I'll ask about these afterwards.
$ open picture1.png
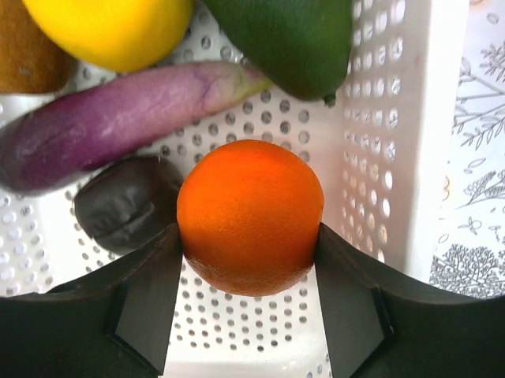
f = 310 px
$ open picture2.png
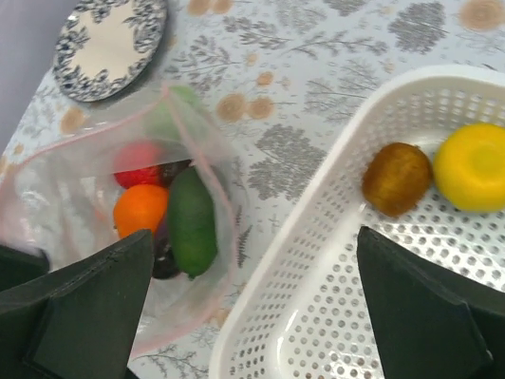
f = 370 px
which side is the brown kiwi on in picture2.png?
Right.
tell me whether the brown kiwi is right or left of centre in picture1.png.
Left.
